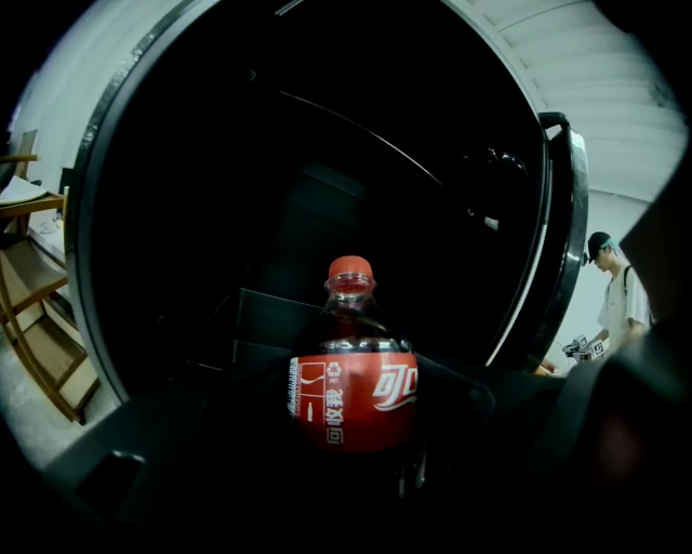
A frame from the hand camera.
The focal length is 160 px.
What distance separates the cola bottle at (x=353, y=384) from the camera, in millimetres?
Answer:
64 millimetres.
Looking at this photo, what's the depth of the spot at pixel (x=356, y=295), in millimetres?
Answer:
96 millimetres.
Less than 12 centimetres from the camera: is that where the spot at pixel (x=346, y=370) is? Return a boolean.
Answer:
True
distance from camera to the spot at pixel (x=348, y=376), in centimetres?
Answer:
7 centimetres.
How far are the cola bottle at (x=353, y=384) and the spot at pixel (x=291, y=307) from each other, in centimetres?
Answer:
33 centimetres.
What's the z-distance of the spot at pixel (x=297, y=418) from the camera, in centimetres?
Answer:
6 centimetres.
